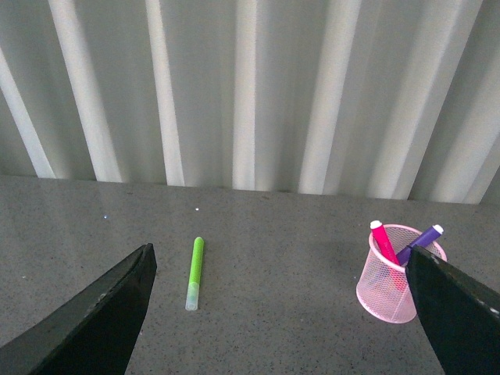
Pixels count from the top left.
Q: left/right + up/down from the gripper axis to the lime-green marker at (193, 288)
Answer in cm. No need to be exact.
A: Left: 9 cm, down: 26 cm.
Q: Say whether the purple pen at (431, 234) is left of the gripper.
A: No.
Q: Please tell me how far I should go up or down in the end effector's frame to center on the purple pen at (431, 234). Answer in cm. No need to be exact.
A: Down: 17 cm.
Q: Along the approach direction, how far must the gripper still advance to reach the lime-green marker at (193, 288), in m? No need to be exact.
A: Roughly 0.23 m.
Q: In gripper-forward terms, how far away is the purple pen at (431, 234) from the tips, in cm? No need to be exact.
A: Roughly 23 cm.
